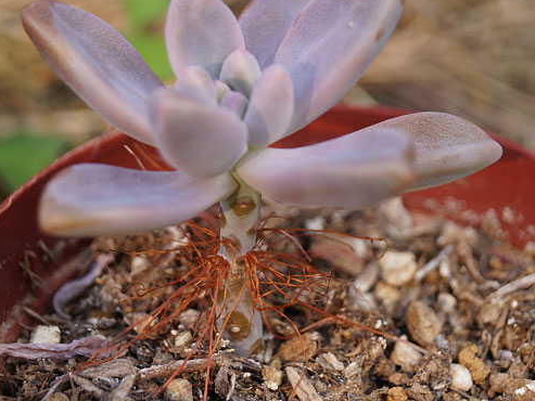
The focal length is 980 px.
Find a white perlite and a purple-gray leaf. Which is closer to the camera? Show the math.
White perlite: at (397, 267), depth ≈ 20.5 cm
Purple-gray leaf: at (125, 201), depth ≈ 14.1 cm
Comparison: 14.1 < 20.5
Answer: purple-gray leaf
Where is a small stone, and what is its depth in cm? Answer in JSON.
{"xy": [422, 323], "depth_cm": 18.8}
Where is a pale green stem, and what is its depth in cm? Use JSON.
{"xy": [237, 282], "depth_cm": 17.0}
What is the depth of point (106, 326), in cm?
18.7
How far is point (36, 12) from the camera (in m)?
0.155
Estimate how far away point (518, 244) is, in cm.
21.0
